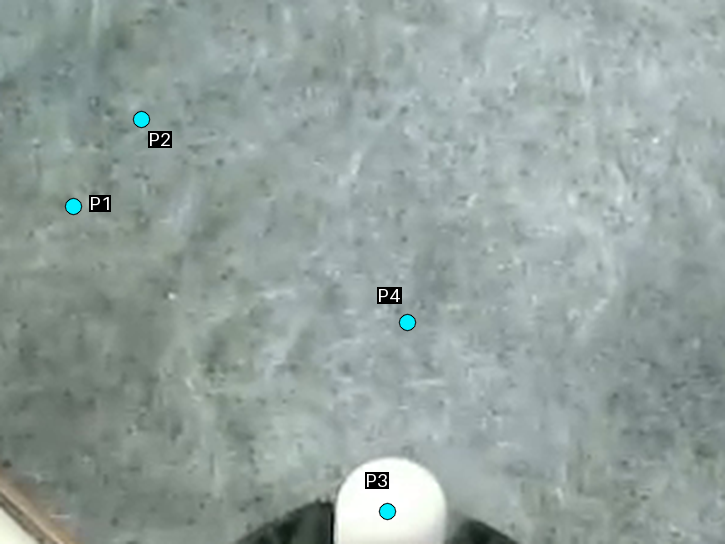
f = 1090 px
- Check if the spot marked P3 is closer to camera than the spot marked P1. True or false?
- True
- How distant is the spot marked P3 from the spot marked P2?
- 11.1 cm
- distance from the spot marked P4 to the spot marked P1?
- 6.5 cm
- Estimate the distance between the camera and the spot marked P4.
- 20.0 cm
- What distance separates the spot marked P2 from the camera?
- 21.0 cm
